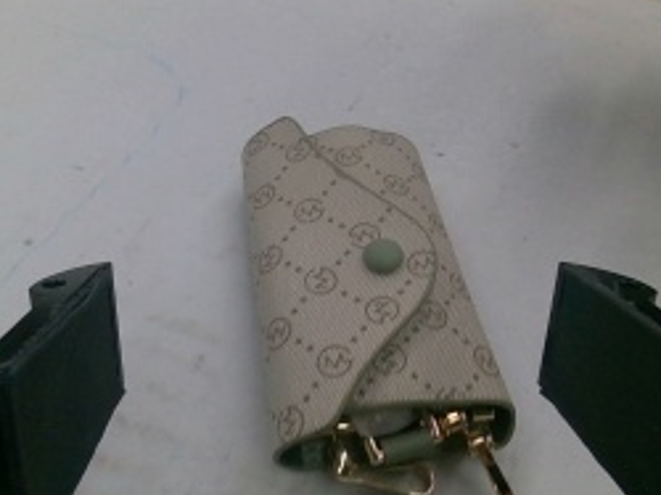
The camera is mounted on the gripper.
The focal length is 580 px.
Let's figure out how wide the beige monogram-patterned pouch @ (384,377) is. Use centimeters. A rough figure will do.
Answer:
Approximately 6 cm.
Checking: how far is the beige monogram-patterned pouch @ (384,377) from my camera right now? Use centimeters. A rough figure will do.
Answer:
It's about 14 cm away.
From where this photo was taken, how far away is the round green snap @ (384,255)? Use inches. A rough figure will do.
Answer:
Looks like 6 in.
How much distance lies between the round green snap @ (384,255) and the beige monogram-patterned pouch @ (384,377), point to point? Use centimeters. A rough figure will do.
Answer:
It's about 3 cm.
